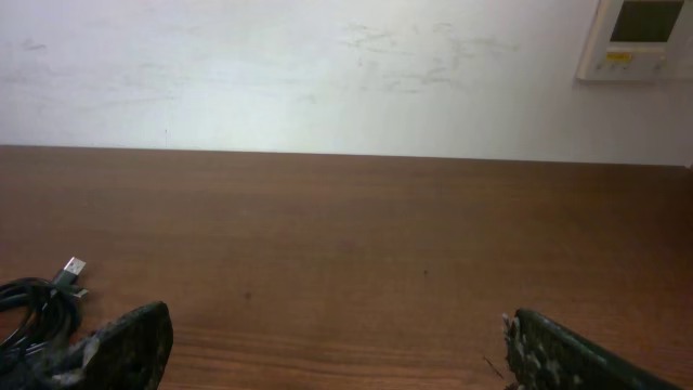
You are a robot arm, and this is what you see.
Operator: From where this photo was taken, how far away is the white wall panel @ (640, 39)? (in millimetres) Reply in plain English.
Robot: The white wall panel @ (640, 39) is at a depth of 506 millimeters.
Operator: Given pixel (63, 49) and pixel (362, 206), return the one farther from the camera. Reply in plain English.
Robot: Of pixel (63, 49) and pixel (362, 206), the more distant from the viewpoint is pixel (63, 49).
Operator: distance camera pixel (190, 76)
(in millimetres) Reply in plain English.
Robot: The depth at pixel (190, 76) is 575 millimeters.
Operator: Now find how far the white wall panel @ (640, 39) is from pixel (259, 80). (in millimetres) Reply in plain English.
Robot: Pixel (259, 80) and the white wall panel @ (640, 39) sit about 574 millimeters from each other.
